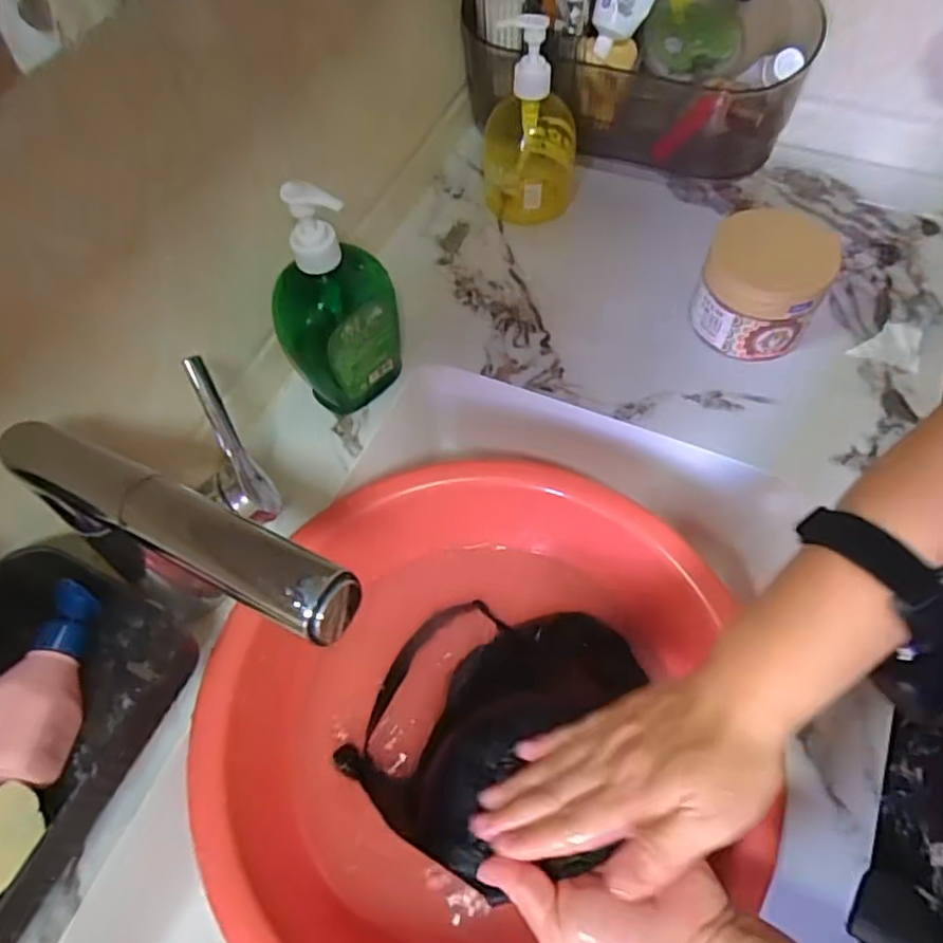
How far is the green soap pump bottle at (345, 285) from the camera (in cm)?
47.2
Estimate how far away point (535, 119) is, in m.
0.55
